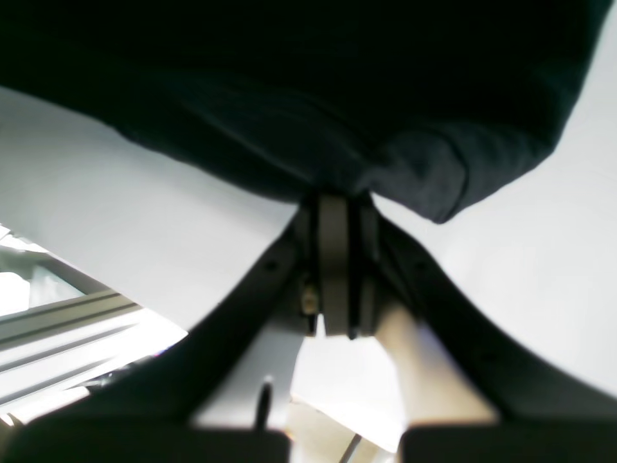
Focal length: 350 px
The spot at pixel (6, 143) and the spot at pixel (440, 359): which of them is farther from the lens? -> The spot at pixel (6, 143)
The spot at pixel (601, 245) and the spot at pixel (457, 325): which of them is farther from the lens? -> The spot at pixel (601, 245)
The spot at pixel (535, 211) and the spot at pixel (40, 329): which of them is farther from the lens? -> The spot at pixel (40, 329)
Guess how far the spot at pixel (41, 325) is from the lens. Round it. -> Roughly 13 in
